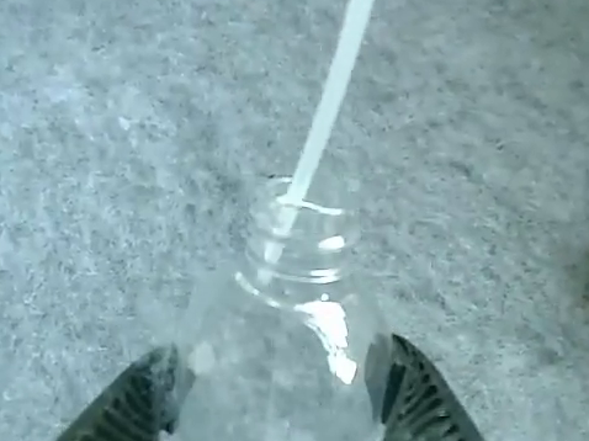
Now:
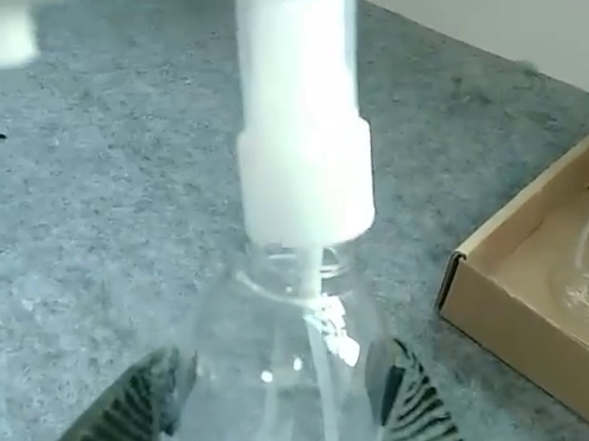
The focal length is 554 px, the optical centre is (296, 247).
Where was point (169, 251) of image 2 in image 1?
[289, 93]
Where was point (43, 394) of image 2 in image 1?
[132, 235]
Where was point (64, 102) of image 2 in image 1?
out of view
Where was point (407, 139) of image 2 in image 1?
out of view
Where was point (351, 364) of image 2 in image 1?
moved
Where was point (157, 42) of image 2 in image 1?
out of view
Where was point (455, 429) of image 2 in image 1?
on the gripper
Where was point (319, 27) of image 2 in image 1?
out of view
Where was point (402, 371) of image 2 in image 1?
on the gripper
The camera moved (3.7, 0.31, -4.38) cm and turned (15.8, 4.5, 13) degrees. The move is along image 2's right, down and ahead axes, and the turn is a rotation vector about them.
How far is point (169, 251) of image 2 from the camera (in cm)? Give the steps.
Same point in image 1: (289, 93)
Lens distortion: small
Without the rotation = (289, 93) rotated by (-15.8, -4.5, -13) degrees = (230, 258)
Shift in x = 230 - 169 = 61 px
Pixels from centre = 230 - 296 = -66 px
Depth = (focal length * move right - pixels from centre * move ahead) / shift = (554 * 3.7 - (-66) * (-4.38)) / 61 = (2049.8 - 289.08) / 61 = 1760.72 / 61 = 28.9 cm
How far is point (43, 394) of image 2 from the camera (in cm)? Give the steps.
Same point in image 1: (132, 235)
Lens distortion: small
Without the rotation = (132, 235) rotated by (-15.8, -4.5, -13) degrees = (95, 437)
Shift in x = 95 - 43 = 52 px
Pixels from centre = 95 - 296 = -201 px
Depth = (focal length * move right - pixels from centre * move ahead) / shift = (554 * 3.7 - (-201) * (-4.38)) / 52 = (2049.8 - 880.38) / 52 = 1169.42 / 52 = 22.5 cm
